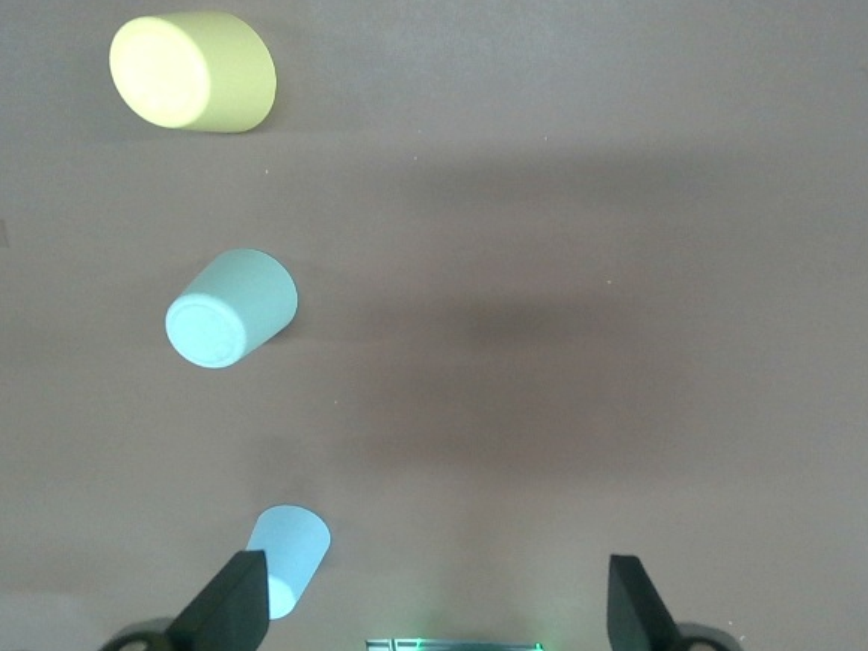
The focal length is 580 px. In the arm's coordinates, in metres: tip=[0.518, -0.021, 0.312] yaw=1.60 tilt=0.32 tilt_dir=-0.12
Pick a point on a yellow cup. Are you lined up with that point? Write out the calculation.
Yellow cup: at (190, 70)
Spot straight below the gripper: (482, 265)
Error right in the picture ≈ -0.161 m
Error up in the picture ≈ 0.136 m
Picture right, in the arm's axes = (cos(yaw), sin(yaw)) = (cos(1.60), sin(1.60)) = (-0.029, 1.000)
Picture up, in the arm's axes = (-sin(yaw), cos(yaw)) = (-1.000, -0.029)
Move = error right × picture right + error up × picture up = -0.161 × (-0.029, 1.000) + 0.136 × (-1.000, -0.029) = (-0.131, -0.165) m
Goal = tip + move = (0.518, -0.021) + (-0.131, -0.165) = (0.387, -0.186) m
Length of the move = √((-0.131)² + (-0.165)²) = 0.211 m
Lined up (within 0.02 m)? 0.211 ≥ 0.02, so no
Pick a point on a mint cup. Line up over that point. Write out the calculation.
Mint cup: at (241, 302)
Spot straight below the gripper: (482, 265)
Error right in the picture ≈ -0.165 m
Error up in the picture ≈ -0.008 m
Picture right, in the arm's axes = (cos(yaw), sin(yaw)) = (cos(1.60), sin(1.60)) = (-0.029, 1.000)
Picture up, in the arm's axes = (-sin(yaw), cos(yaw)) = (-1.000, -0.029)
Move = error right × picture right + error up × picture up = -0.165 × (-0.029, 1.000) + (-0.008) × (-1.000, -0.029) = (0.013, -0.165) m
Goal = tip + move = (0.518, -0.021) + (0.013, -0.165) = (0.531, -0.186) m
Length of the move = √(0.013² + (-0.165)²) = 0.166 m
Lined up before the move (within 0.02 m)? 0.166 ≥ 0.02, so no
